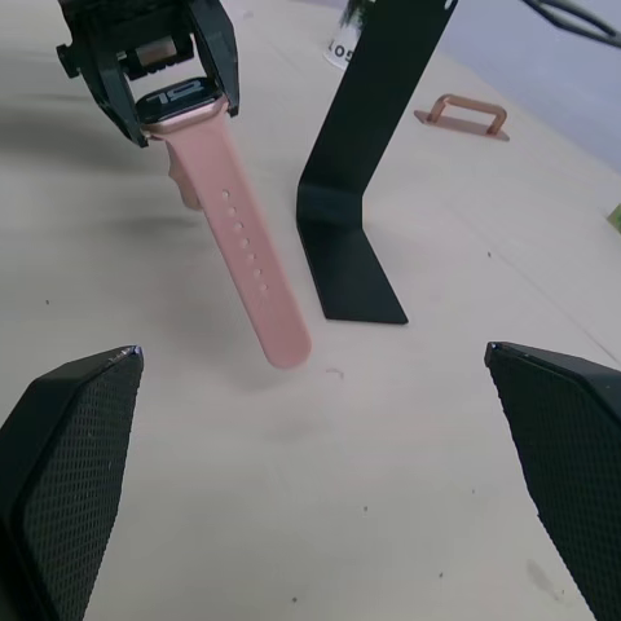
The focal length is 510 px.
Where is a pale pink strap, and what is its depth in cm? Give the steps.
Location: (205, 168)
Endpoints: (190, 124), (283, 368)
Size in pixels = √((283 − 190)² + (368 − 124)²) = 261 px
True size ≈ 11.0 cm
Distance from the camera = focal length × true size ÷ size in pixels = 510 × 11.0 ÷ 261 = 21.5 cm
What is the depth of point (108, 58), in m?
0.23
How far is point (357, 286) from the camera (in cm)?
31.9
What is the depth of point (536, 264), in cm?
41.9
